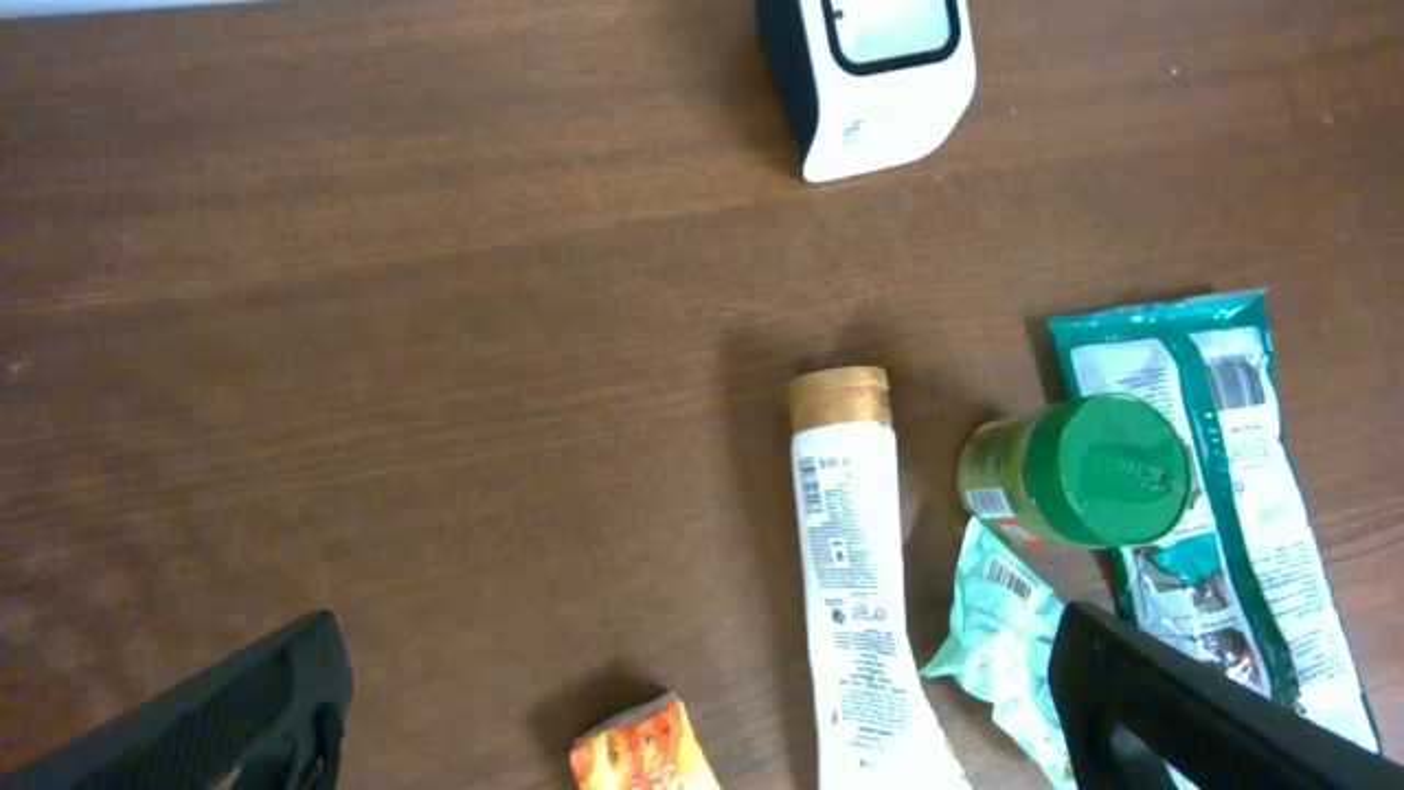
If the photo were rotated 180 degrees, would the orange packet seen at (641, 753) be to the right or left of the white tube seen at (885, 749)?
right
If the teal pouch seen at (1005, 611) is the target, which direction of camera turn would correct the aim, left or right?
right
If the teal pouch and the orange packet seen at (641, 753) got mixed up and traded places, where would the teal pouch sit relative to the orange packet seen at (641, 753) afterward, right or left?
left
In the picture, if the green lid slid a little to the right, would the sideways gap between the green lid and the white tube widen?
yes
